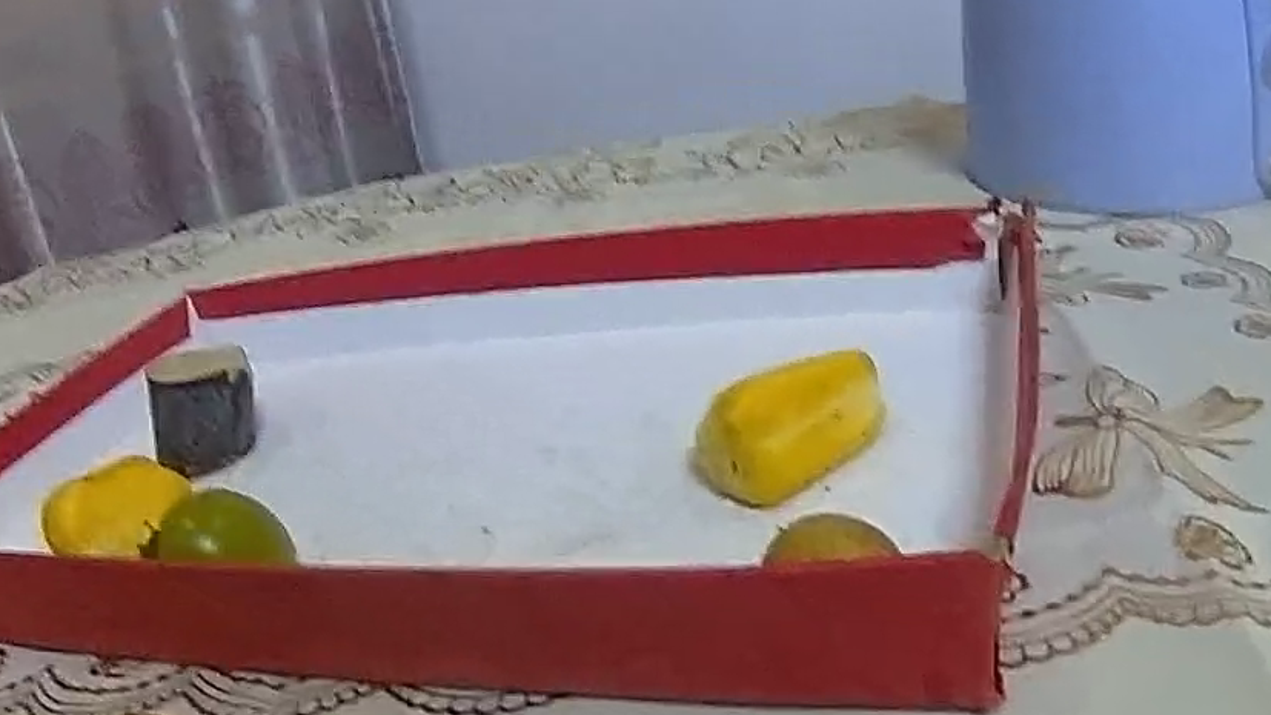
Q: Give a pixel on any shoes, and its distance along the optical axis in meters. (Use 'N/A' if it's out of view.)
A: N/A
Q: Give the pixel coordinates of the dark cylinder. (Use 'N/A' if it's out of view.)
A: column 203, row 412
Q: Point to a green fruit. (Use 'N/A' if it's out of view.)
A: column 226, row 531
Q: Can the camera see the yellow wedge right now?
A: Yes
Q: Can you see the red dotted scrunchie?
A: No
